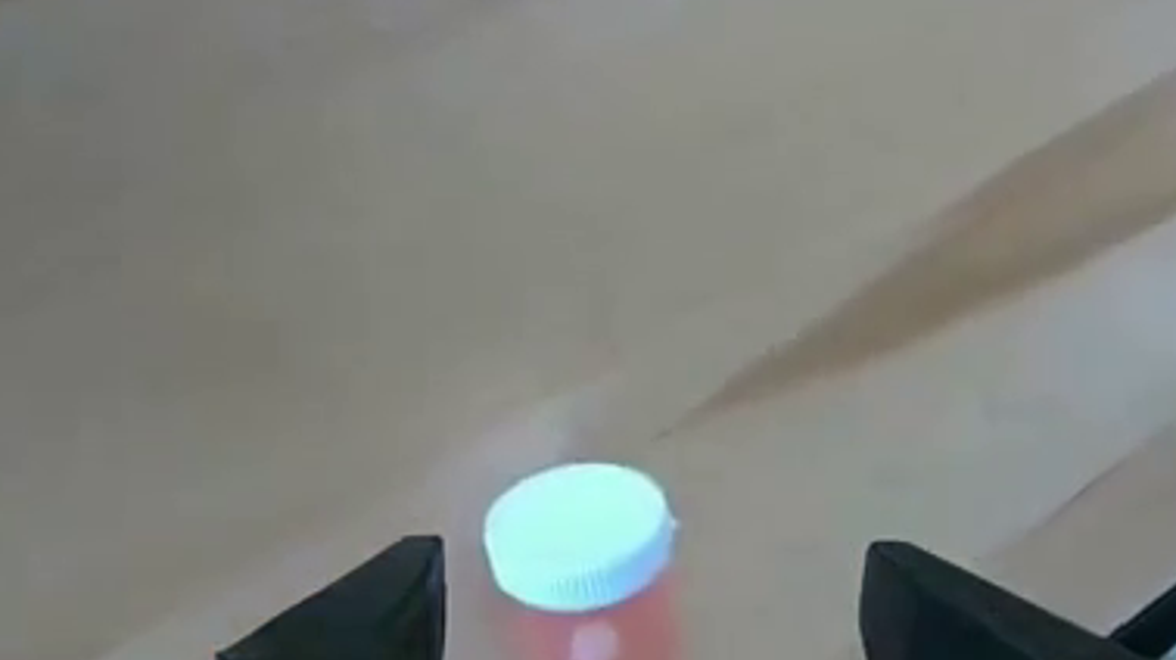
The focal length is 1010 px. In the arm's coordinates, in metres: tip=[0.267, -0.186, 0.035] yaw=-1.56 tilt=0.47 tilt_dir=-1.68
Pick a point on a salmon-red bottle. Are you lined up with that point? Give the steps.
Salmon-red bottle: at (580, 527)
Going straight down, the gripper lands at: (479, 404)
Error right in the picture ≈ 0.009 m
Error up in the picture ≈ -0.016 m
Picture right, in the arm's axes = (cos(yaw), sin(yaw)) = (cos(-1.56), sin(-1.56)) = (0.011, -1.000)
Picture up, in the arm's axes = (-sin(yaw), cos(yaw)) = (1.000, 0.011)
Move = error right × picture right + error up × picture up = 0.009 × (0.011, -1.000) + (-0.016) × (1.000, 0.011) = (-0.016, -0.009) m
Goal = tip + move = (0.267, -0.186) + (-0.016, -0.009) = (0.251, -0.195) m
Distance to move = √((-0.016)² + (-0.009)²) = 0.018 m
Lined up (within 0.02 m)? 0.018 < 0.02, so yes
